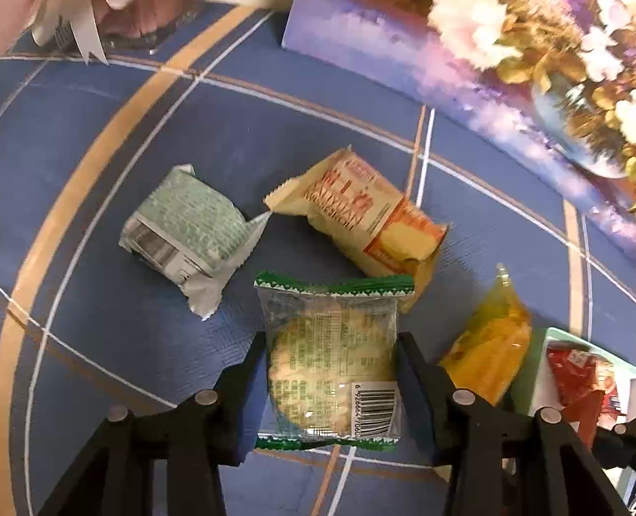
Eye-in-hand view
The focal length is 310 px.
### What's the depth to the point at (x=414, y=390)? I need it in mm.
87

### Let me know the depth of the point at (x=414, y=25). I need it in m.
0.193

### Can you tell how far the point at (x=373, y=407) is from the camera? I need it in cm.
10.2

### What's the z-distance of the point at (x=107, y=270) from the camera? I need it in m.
0.153

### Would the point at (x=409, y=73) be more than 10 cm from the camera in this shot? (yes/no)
yes

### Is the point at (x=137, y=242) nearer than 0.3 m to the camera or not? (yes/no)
yes

